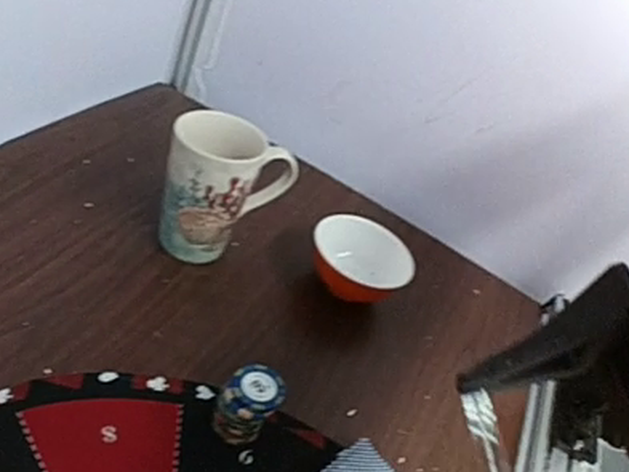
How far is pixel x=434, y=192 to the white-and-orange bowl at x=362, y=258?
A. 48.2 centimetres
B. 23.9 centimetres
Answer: B
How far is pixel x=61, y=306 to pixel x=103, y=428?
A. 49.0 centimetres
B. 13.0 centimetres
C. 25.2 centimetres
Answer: B
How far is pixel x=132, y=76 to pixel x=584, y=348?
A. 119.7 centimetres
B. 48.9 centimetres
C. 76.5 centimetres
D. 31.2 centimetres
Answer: C
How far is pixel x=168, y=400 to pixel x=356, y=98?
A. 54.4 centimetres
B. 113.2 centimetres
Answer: A
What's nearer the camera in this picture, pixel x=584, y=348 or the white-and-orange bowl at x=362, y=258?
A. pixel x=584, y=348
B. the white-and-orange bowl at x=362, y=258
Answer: A
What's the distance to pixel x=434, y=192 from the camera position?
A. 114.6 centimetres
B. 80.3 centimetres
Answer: B
